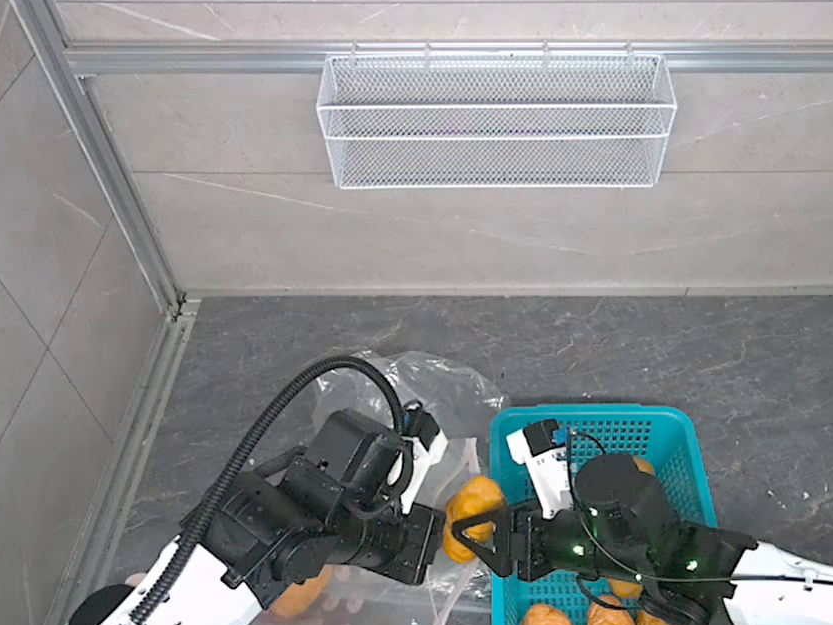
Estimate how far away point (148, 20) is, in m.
0.91
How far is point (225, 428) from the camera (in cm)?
106.8
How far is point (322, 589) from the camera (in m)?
0.87
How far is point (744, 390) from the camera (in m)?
1.11
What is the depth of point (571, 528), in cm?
67.8
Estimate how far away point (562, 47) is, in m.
0.92
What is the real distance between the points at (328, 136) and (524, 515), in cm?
52.3
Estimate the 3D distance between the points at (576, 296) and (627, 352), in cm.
14.0
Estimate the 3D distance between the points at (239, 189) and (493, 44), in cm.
44.4
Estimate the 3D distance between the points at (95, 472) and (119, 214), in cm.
38.5
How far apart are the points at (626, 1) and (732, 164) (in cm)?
30.8
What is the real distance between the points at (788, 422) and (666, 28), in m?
0.58
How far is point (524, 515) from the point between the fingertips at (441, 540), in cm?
10.5
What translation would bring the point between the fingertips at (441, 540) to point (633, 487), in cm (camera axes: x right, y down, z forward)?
16.6, -7.7, -13.1
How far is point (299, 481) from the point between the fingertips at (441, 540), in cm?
22.6
